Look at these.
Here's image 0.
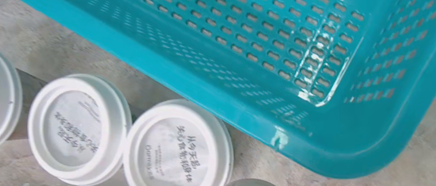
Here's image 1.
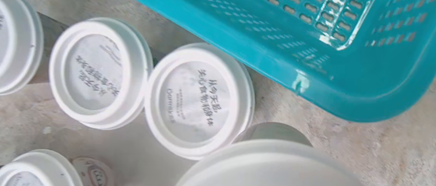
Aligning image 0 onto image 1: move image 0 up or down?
up
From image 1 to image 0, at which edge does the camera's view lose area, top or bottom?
bottom
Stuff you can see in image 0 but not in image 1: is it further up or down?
up
